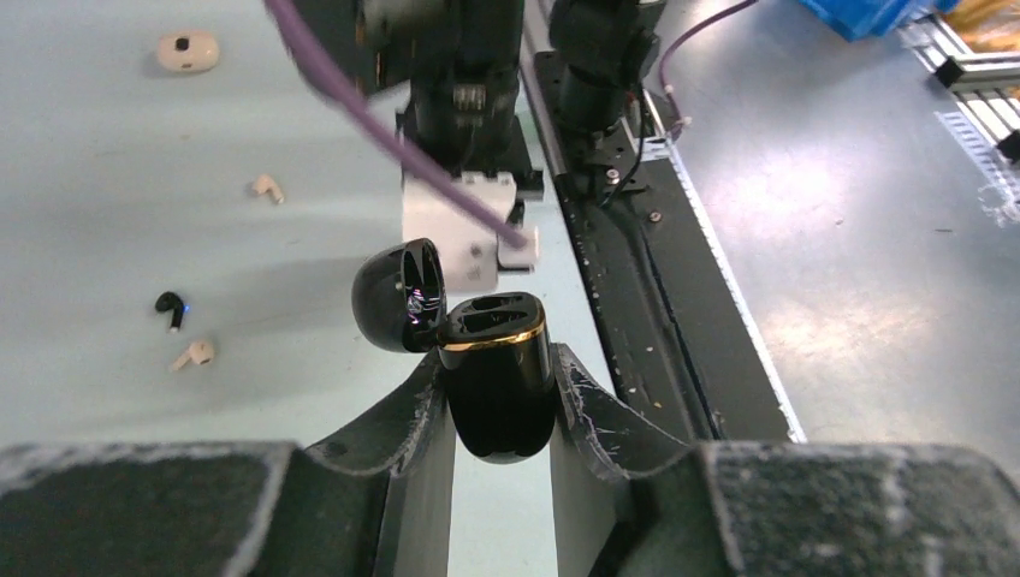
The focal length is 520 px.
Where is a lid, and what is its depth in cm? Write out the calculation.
Location: (399, 295)
Endpoints: (398, 247), (398, 351)
Apparent size = 351 − 247 = 104 px
Real size ≈ 2.4 cm
Distance = focal length × real size / apparent size = 520 × 2.4 / 104 = 12.0 cm
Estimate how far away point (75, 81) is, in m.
0.491
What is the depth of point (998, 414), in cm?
41.1
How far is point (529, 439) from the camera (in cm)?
7.9
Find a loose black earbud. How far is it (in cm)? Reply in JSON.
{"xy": [171, 308], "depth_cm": 38.5}
